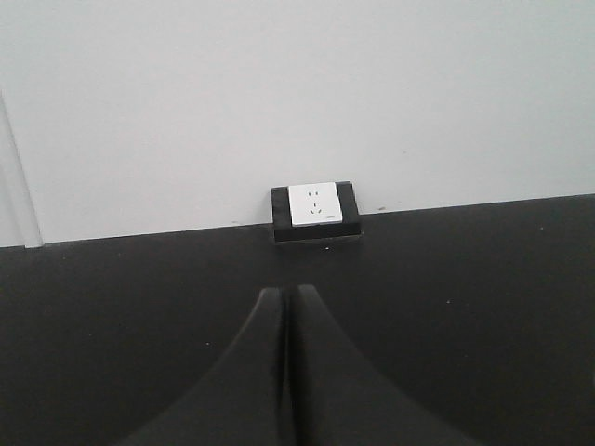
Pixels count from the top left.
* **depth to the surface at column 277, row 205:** 31.0 inches
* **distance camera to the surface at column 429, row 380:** 17.2 inches
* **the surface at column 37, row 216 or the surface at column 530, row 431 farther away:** the surface at column 37, row 216
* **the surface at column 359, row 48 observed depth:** 29.4 inches
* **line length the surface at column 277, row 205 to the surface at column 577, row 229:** 18.7 inches
